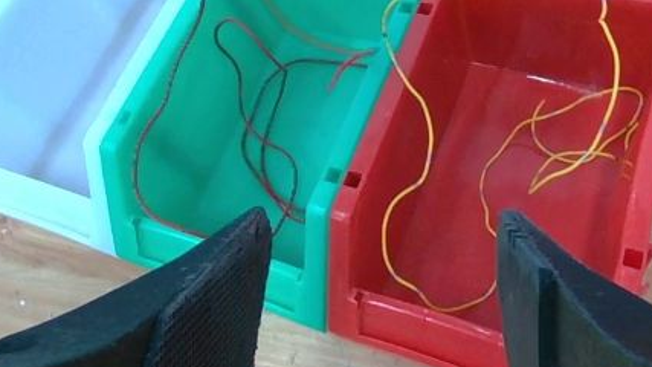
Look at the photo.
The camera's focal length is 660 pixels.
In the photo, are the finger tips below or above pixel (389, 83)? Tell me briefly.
The finger tips appear below pixel (389, 83) in the photo.

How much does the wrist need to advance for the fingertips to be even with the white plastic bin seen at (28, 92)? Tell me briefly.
192 millimeters or so.

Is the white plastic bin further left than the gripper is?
yes

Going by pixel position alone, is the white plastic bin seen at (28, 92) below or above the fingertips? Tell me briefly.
The white plastic bin seen at (28, 92) appears above the fingertips in the 2D image.

